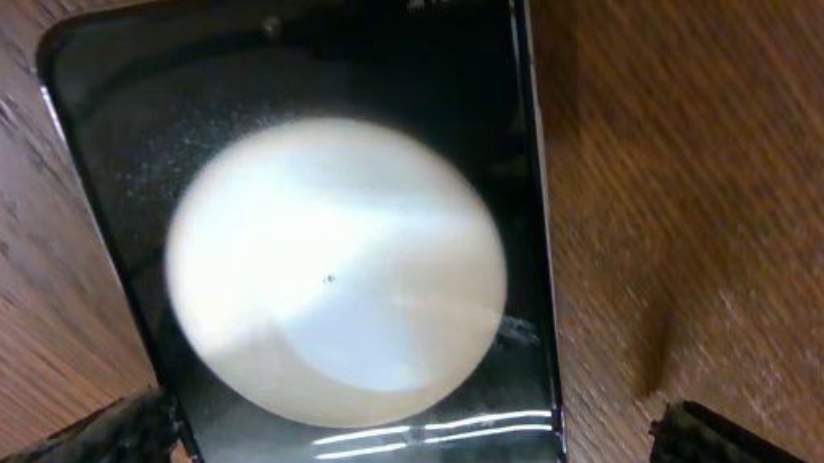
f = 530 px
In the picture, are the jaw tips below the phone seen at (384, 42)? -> yes
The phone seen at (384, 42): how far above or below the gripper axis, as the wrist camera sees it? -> 0.06 metres up
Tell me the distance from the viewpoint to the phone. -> 0.08 metres
